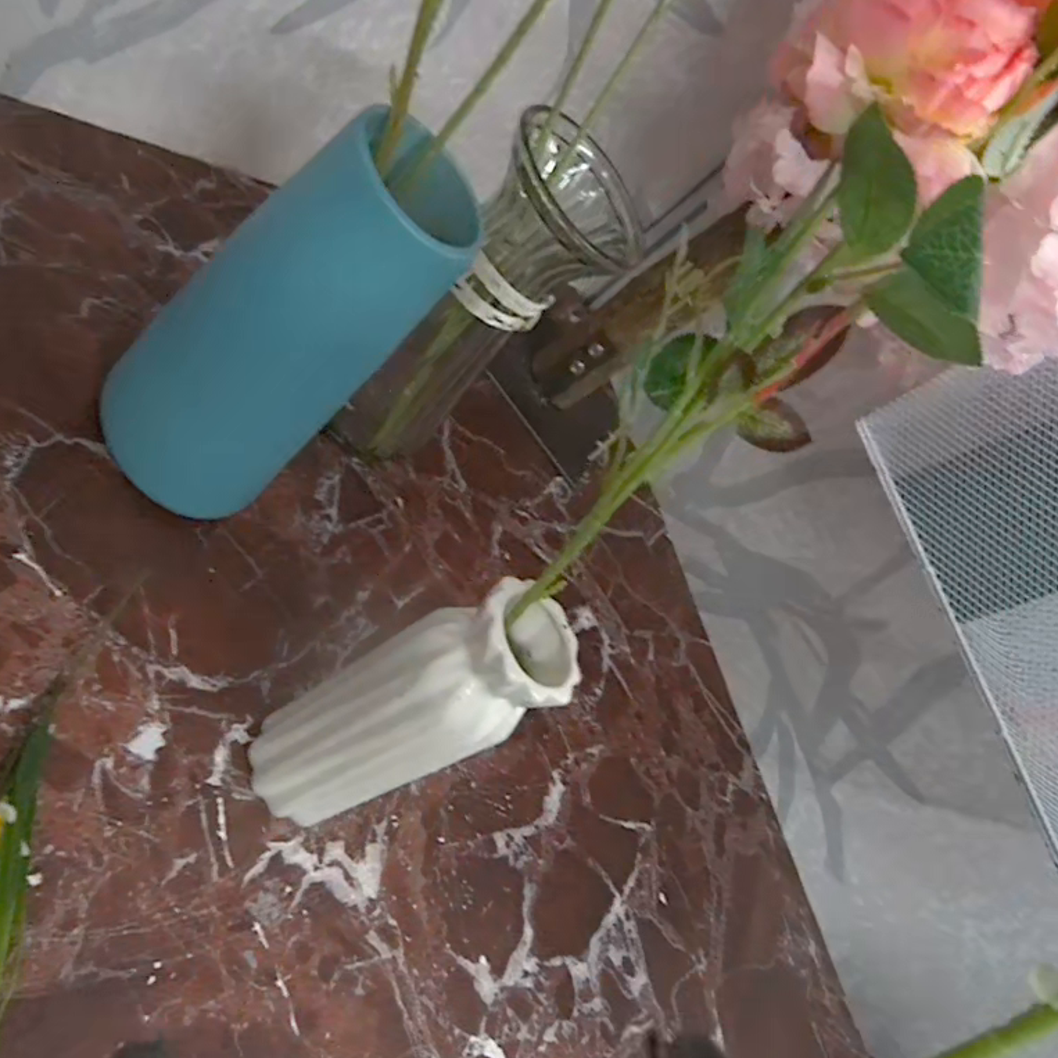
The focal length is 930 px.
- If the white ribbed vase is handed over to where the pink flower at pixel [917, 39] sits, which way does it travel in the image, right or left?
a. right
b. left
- a
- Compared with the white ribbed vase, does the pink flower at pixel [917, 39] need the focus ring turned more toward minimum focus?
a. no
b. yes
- b
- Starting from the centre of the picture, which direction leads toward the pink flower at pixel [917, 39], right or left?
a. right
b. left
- a
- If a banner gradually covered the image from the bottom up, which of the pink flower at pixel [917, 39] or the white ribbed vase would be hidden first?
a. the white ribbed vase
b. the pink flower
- a
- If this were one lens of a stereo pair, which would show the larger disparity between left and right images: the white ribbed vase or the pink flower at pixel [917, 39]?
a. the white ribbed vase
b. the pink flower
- b
